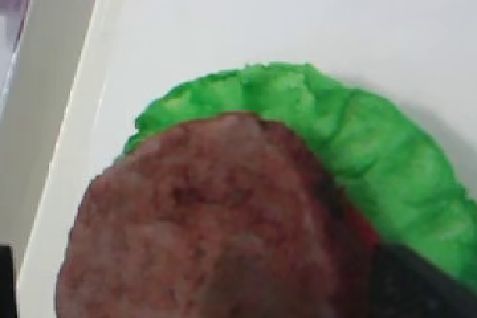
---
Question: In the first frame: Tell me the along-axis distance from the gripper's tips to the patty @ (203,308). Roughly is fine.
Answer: 1 in

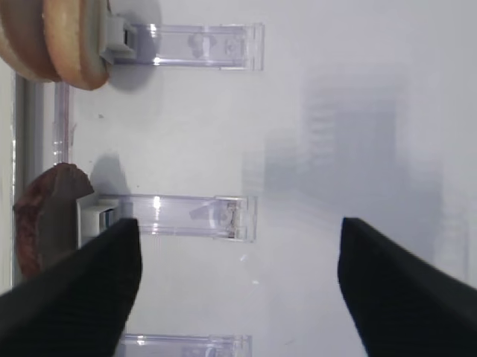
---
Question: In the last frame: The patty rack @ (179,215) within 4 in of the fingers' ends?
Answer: nope

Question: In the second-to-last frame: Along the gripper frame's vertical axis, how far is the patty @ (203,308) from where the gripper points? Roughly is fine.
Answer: 1 in down

